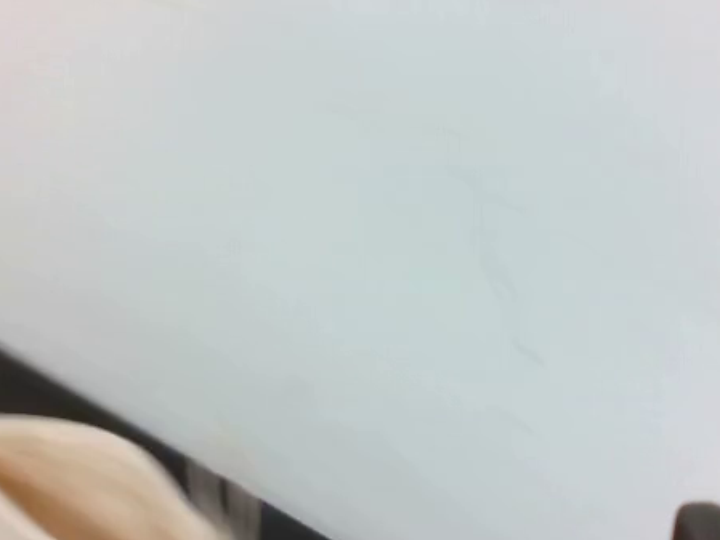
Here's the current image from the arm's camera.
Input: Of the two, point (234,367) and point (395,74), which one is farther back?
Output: point (234,367)
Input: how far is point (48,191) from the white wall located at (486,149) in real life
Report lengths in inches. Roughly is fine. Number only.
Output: 11
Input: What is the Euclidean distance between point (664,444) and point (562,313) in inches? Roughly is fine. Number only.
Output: 3
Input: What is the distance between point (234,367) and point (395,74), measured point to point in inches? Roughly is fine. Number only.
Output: 8
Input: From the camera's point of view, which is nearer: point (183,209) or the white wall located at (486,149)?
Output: white wall located at (486,149)
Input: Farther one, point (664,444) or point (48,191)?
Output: point (48,191)
